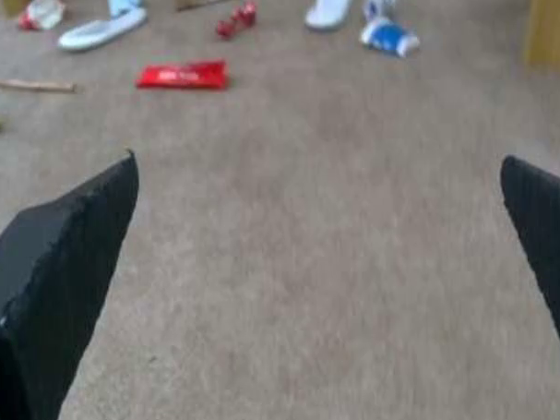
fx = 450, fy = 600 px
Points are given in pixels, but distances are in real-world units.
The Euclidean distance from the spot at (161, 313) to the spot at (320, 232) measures 0.262 m.
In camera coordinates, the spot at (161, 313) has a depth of 0.657 m.
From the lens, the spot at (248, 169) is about 0.842 m away.
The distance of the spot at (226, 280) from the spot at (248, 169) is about 0.210 m.
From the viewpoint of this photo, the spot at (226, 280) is 0.684 m away.
